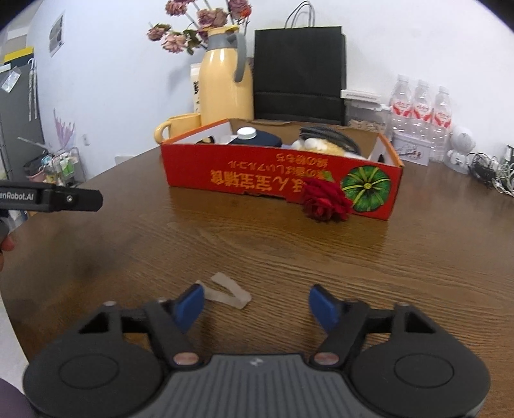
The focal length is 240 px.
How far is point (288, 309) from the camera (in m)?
0.17
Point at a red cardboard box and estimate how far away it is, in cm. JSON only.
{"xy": [244, 174], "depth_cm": 29.6}
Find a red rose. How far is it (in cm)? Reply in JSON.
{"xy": [324, 201], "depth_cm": 23.5}
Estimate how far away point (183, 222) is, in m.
0.27
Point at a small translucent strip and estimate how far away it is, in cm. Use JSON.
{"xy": [241, 298], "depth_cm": 17.4}
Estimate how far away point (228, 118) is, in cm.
48.4
